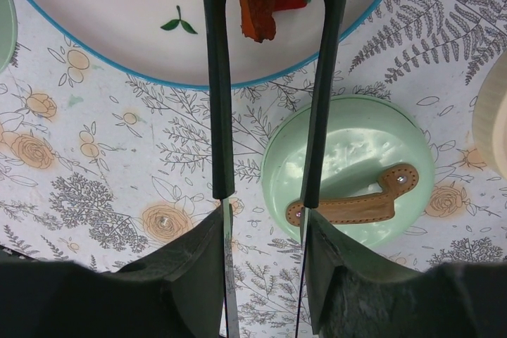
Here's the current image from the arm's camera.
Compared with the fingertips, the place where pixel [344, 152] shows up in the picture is higher.
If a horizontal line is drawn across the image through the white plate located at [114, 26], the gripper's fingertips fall below it.
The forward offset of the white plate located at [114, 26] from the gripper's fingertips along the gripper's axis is 79 mm.
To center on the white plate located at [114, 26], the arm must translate left.
